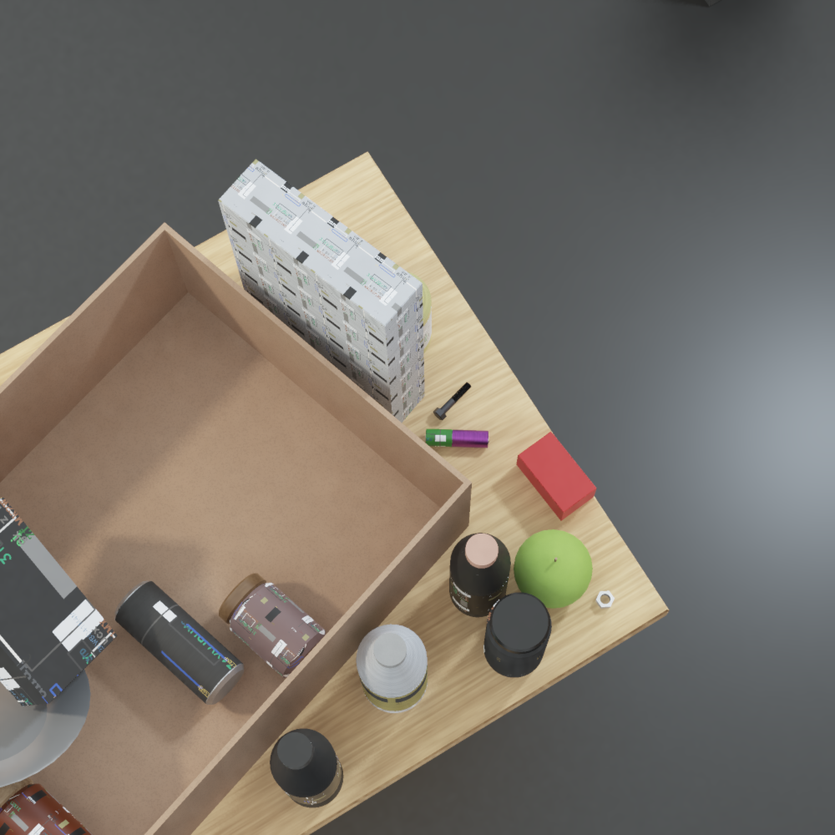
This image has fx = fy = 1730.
- Estimate depth: the jar seen at (270,624). (in m)
- 1.69 meters.
- How far away does the box seen at (329,287) sit from the point where this was shot? (in m)
- 1.53 meters.
- Compare the nut seen at (602,604) with the bottle seen at (306,767): which one is closer to the camera?
- The bottle.
